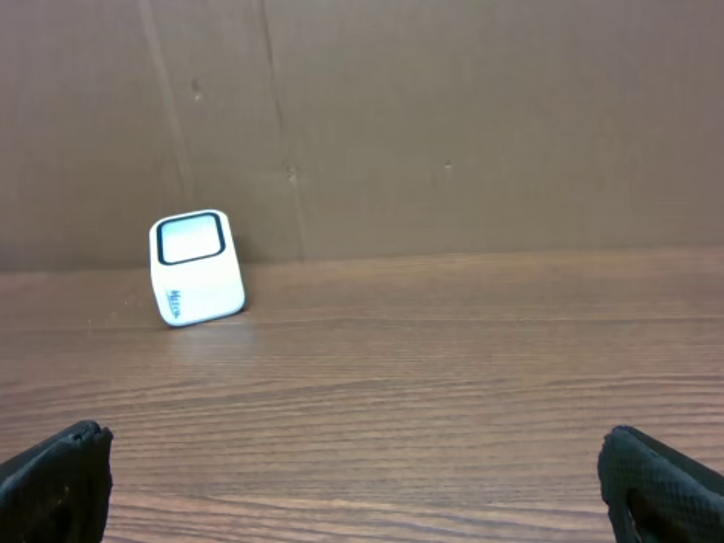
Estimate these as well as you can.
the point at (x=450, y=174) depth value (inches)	23.0
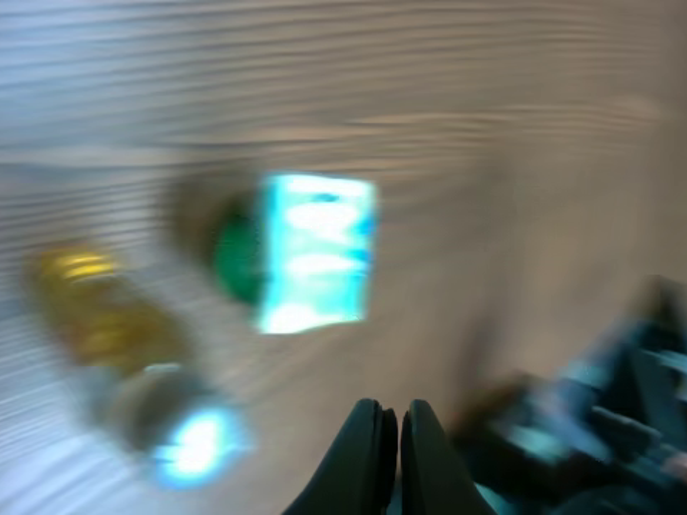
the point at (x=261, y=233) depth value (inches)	8.6
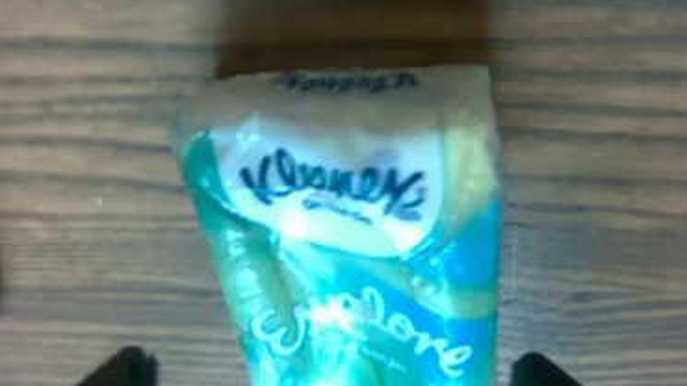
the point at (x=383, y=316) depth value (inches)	4.1
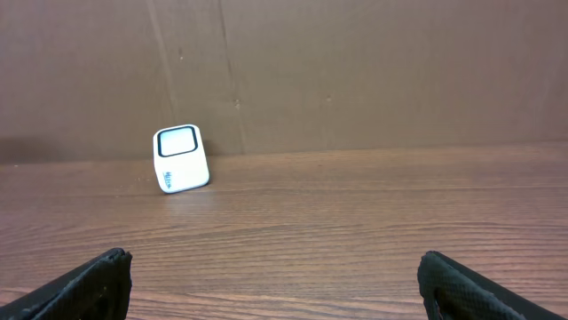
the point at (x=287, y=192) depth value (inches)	19.2
